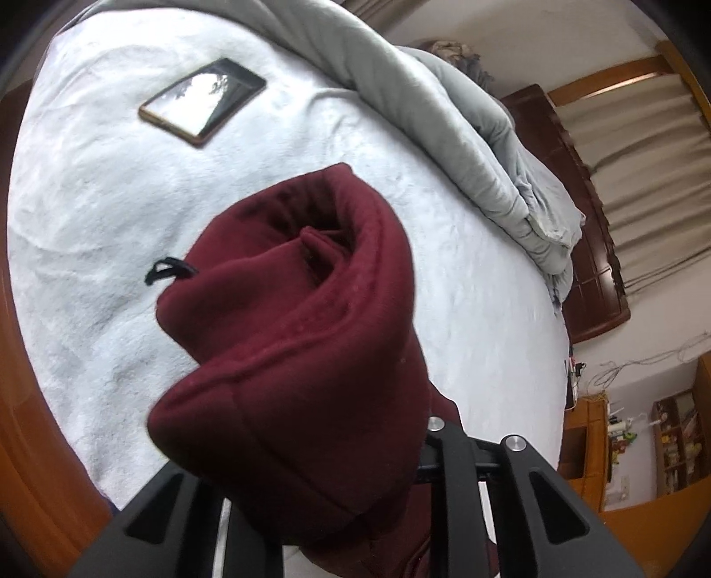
Which is closer to where the photo was taken from, the spot at pixel (569, 238) or the spot at pixel (200, 223)?
=> spot at pixel (200, 223)
Now find how far the spot at pixel (415, 200) is from the spot at pixel (440, 128). Measure in m.
=> 0.233
What distance separates the spot at pixel (440, 128) from the camera in m?
=> 0.466
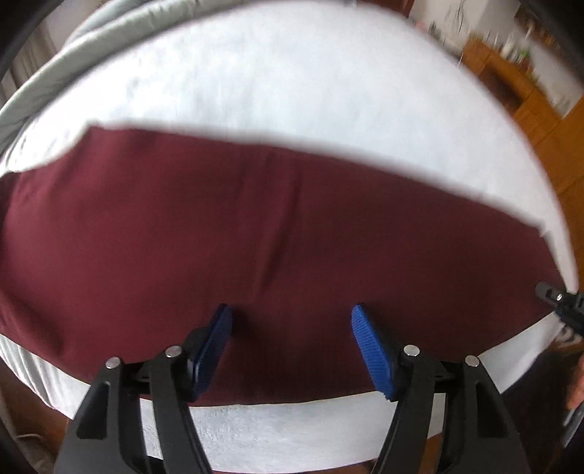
Which is closer to where the photo was taken from, the spot at pixel (346, 236) or the spot at pixel (417, 119)?
=> spot at pixel (346, 236)
Now find how far the spot at pixel (222, 72) is from the spot at pixel (417, 119). Measure in m.
=> 0.289
What distance separates the spot at pixel (395, 385) from the camera in m?
=> 0.063
